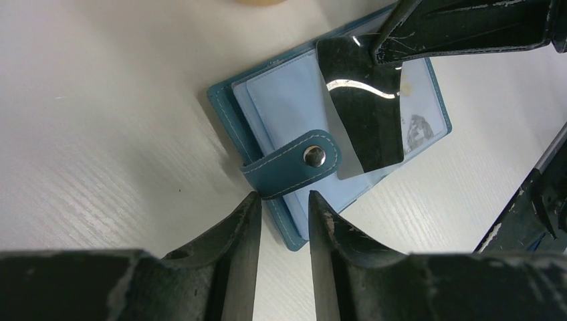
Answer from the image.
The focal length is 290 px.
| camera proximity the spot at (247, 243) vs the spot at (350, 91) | the spot at (247, 243) |
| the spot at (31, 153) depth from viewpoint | 12.1 centimetres |
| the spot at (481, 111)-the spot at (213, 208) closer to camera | the spot at (213, 208) |
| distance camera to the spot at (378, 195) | 20.4 centimetres |
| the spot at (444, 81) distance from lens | 22.5 centimetres |
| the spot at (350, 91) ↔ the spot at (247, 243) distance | 11.9 centimetres |
